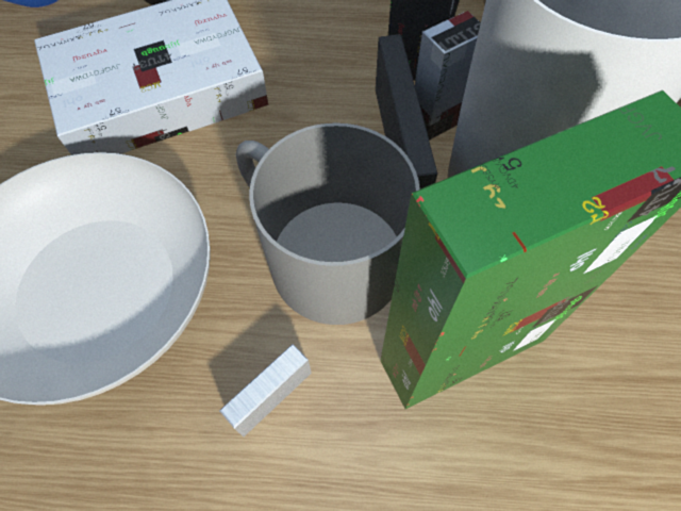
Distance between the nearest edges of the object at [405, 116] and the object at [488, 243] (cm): 7.5
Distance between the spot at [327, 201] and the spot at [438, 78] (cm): 10.7
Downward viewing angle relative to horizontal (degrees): 63
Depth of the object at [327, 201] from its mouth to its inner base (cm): 7.8
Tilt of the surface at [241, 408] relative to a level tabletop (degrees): 0
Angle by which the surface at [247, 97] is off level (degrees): 90
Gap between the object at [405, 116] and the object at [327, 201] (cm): 1.0
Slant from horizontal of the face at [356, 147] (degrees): 90
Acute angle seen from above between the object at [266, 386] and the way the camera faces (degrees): 47
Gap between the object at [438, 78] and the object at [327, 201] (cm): 7.4
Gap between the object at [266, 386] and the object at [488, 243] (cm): 4.2
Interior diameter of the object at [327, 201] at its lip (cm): 8.4
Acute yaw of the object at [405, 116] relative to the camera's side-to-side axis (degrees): 82
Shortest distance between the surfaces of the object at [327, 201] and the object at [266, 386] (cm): 2.5
